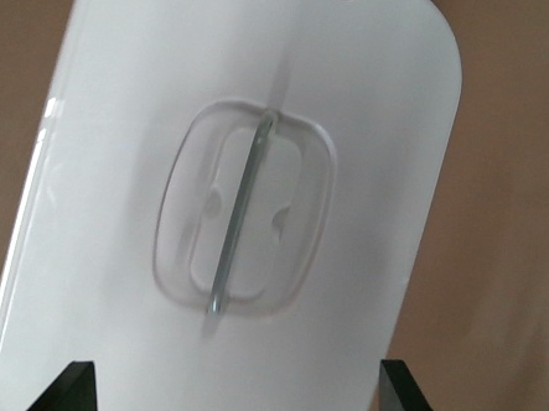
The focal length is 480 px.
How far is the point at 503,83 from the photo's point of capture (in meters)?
0.505

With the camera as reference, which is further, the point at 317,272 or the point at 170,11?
the point at 317,272

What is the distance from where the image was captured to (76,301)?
0.270 meters

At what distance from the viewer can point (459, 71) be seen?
32.0 centimetres

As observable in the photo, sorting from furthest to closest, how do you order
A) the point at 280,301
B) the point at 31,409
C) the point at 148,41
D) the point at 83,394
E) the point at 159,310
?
the point at 280,301
the point at 159,310
the point at 148,41
the point at 83,394
the point at 31,409

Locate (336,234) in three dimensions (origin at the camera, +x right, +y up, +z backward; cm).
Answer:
(4.0, -1.9, -31.3)

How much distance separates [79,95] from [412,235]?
226mm

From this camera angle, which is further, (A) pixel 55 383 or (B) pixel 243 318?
(B) pixel 243 318

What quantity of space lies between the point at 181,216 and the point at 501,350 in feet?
1.471

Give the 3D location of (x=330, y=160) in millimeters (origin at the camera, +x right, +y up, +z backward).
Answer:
(35, 29, -305)

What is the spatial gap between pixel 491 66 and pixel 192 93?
1.185 ft

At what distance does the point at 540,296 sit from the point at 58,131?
546 millimetres

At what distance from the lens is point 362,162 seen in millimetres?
312

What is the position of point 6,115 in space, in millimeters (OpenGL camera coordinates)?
(-211, 71, -371)

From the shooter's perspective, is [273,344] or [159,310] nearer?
[159,310]

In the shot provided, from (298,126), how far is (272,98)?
0.079ft

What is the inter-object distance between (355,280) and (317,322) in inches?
1.46

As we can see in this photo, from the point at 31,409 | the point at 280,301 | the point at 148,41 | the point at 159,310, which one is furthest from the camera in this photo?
the point at 280,301

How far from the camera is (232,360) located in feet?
0.993

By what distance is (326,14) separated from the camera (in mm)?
291

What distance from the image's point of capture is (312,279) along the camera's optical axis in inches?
12.30

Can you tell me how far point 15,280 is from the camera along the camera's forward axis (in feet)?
0.851

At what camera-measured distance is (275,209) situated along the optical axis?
0.301 m
